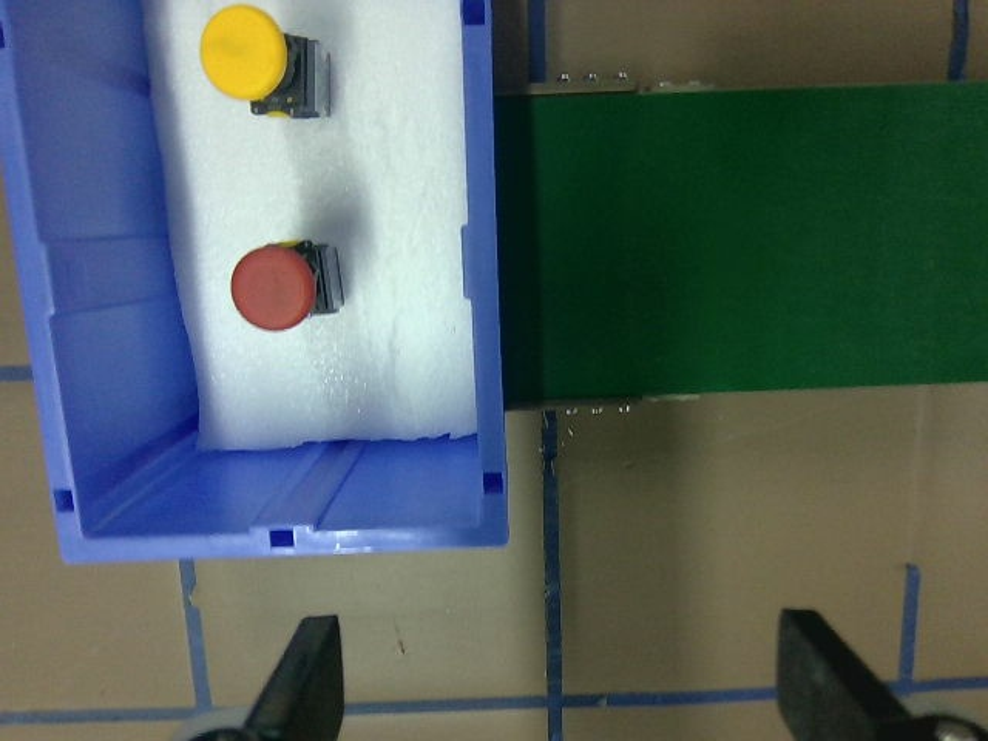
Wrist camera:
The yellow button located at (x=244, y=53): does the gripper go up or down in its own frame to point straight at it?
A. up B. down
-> A
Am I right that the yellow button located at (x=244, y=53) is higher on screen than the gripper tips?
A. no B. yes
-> B
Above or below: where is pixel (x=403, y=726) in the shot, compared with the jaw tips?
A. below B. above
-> A
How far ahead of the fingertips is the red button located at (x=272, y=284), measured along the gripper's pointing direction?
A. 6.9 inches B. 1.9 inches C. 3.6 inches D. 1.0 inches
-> A
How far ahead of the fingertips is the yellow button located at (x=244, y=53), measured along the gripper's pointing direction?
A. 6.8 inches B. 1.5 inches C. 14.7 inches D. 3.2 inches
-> A
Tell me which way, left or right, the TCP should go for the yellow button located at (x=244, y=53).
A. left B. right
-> A
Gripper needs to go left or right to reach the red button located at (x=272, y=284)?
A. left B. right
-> A
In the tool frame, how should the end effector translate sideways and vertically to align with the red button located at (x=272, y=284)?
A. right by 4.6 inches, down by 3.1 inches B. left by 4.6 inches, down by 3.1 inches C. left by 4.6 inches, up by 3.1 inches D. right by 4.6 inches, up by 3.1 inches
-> C
